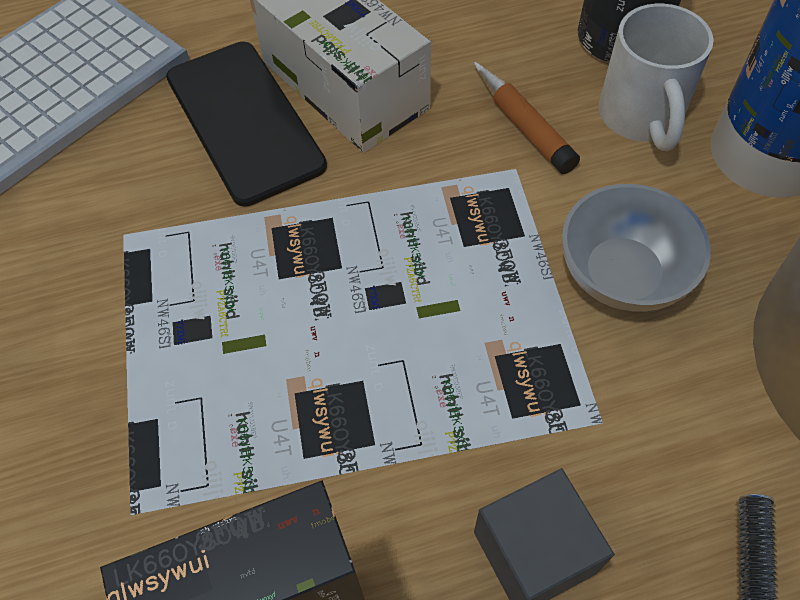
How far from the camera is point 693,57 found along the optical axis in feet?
1.982

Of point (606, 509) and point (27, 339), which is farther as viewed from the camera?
point (27, 339)

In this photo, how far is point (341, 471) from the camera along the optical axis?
0.498 metres

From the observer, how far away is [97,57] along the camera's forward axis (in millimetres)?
660

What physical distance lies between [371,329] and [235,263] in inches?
4.43

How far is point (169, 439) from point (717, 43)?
539 millimetres

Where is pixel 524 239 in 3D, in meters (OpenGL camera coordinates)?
(0.090, 0.044, -0.582)

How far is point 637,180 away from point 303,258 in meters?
0.257

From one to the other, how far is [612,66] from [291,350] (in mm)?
315

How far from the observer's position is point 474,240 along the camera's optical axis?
22.92 inches

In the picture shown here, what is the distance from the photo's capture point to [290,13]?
60.3 centimetres

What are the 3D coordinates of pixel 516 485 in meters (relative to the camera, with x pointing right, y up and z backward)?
(0.071, -0.113, -0.492)

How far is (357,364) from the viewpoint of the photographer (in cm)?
53.4

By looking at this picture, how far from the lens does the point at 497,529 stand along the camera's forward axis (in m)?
0.427

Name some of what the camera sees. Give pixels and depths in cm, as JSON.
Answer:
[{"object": "box", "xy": [348, 62], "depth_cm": 57.6}, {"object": "phone", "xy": [246, 123], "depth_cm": 63.2}]

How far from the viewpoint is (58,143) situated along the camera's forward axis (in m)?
0.624

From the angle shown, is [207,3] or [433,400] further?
[207,3]

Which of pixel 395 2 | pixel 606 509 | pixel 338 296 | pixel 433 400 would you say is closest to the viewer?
pixel 606 509
